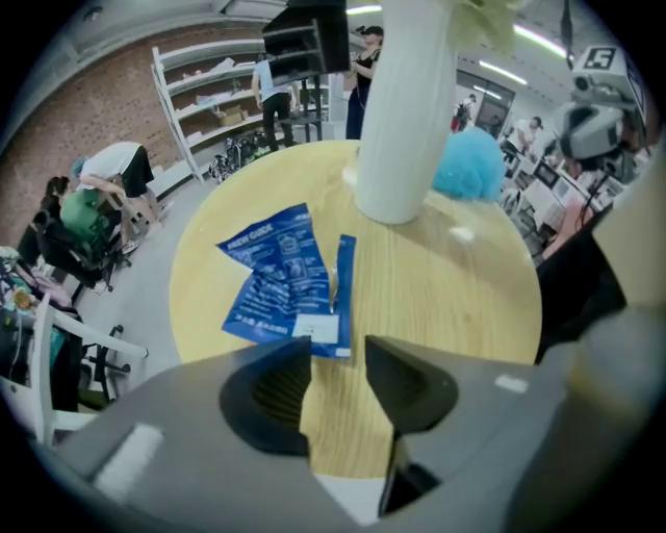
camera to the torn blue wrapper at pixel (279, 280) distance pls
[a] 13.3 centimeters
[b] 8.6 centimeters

a

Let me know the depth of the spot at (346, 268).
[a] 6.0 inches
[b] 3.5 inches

a

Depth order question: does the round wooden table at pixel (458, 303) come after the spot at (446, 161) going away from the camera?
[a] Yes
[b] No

b

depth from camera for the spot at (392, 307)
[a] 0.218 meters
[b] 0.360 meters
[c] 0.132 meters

c

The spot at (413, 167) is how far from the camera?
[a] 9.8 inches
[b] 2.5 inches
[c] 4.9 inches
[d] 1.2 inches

c

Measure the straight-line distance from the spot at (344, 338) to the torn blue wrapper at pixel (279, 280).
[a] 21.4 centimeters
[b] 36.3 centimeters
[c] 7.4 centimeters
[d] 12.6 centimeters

c

